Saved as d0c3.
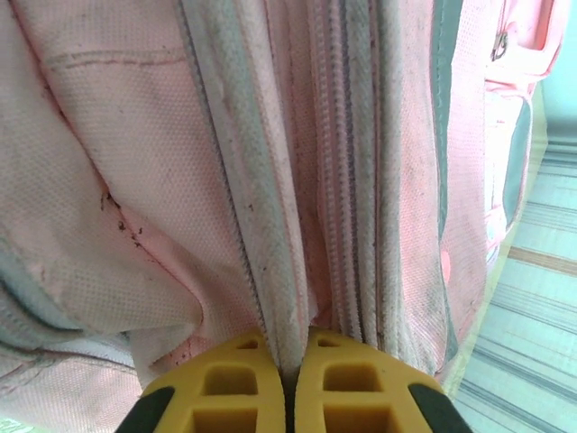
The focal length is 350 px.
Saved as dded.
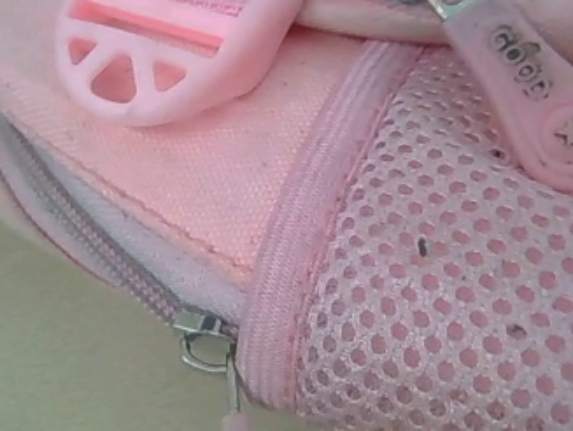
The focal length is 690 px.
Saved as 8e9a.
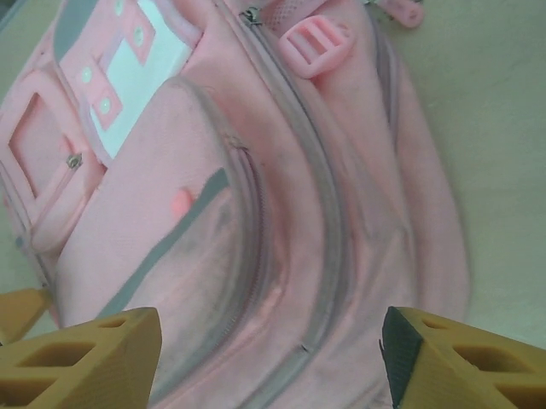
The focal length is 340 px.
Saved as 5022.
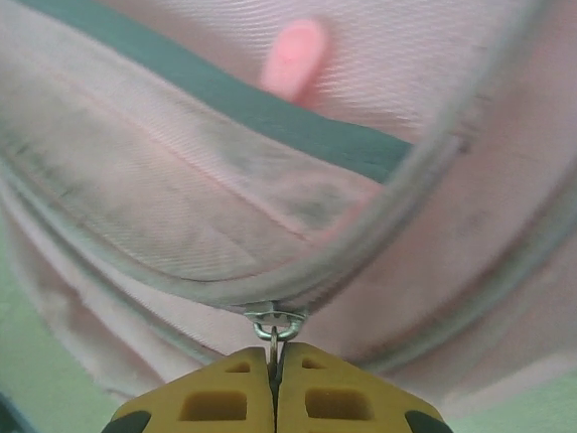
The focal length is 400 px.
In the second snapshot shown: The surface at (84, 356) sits 16.3 centimetres from the camera.
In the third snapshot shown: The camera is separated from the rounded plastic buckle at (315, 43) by 19.2 centimetres.
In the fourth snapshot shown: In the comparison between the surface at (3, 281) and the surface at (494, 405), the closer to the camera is the surface at (494, 405).
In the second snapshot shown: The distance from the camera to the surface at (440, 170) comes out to 9.3 centimetres.
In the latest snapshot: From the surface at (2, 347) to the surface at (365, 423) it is 35.8 centimetres.
